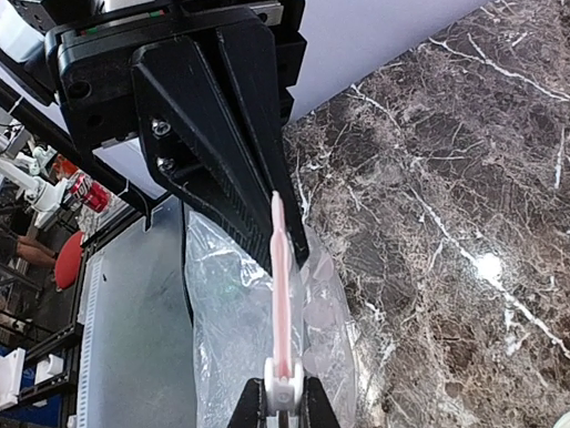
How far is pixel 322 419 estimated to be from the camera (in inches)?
2.85

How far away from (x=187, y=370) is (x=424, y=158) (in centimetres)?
42.5

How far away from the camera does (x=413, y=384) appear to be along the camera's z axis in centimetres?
32.4

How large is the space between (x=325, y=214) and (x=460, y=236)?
0.610 feet

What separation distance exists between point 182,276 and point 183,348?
127 millimetres

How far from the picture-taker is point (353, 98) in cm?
59.8

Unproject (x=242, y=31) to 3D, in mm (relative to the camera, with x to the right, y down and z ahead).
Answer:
(-14, -60, 115)

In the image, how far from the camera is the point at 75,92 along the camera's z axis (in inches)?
4.22

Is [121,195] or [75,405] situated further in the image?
[121,195]

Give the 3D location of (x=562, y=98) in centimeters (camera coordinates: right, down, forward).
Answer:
(34.6, -14.1, 36.9)

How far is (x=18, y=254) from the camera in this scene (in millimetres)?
2614

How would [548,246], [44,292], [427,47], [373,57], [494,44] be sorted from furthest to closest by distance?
1. [44,292]
2. [373,57]
3. [427,47]
4. [494,44]
5. [548,246]

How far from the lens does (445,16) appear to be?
577mm

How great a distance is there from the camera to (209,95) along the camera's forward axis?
4.17 inches

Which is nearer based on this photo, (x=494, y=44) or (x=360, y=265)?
(x=360, y=265)

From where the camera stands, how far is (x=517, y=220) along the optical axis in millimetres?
343

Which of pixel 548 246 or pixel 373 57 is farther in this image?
pixel 373 57

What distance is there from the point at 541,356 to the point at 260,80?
1.068ft

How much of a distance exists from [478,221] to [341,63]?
0.382 metres

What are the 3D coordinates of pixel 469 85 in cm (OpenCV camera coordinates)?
(25.9, -17.7, 46.8)

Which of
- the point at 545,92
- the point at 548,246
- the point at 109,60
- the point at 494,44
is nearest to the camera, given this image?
the point at 109,60

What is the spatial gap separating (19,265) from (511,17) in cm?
385.8

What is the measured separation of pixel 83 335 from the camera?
0.687m
